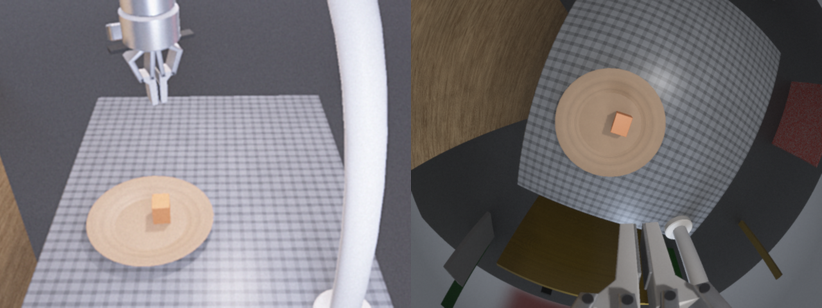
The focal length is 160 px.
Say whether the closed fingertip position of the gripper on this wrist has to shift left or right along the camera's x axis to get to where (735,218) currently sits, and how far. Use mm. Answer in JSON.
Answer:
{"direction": "right", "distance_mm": 1439}

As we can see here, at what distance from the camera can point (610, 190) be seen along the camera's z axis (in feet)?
1.302

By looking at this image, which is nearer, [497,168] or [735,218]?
[497,168]

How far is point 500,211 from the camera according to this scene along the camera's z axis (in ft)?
4.769

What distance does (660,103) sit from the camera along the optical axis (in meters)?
0.305

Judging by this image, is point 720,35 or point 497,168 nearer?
point 720,35

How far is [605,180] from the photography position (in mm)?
387

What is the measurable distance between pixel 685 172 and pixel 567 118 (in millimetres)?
306

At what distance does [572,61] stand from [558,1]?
689mm

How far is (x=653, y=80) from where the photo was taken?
306 mm

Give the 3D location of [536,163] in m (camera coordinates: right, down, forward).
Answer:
(-0.202, 0.023, 0.372)

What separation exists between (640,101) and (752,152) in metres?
1.575

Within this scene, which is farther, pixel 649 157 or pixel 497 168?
pixel 497 168

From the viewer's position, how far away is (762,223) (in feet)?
5.259

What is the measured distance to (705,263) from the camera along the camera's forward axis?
6.012 feet

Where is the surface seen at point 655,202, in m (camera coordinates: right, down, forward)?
(0.104, 0.128, 0.410)

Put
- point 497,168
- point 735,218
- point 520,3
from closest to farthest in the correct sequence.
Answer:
point 520,3 < point 497,168 < point 735,218

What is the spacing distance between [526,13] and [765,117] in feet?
6.424

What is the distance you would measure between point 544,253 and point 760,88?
34.79 inches

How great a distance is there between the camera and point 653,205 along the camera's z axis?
0.415m

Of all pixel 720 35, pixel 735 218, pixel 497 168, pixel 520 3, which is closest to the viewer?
pixel 720 35

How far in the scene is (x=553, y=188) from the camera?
396mm

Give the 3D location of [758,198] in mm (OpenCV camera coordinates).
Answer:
(1787, 561, 1409)

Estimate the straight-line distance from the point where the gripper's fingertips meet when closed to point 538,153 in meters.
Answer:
0.343

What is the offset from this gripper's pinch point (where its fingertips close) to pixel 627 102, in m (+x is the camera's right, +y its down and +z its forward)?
(0.010, -0.158, 0.228)

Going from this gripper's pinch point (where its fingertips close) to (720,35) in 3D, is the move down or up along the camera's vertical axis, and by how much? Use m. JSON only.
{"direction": "up", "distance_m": 0.337}

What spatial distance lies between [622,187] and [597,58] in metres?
0.303
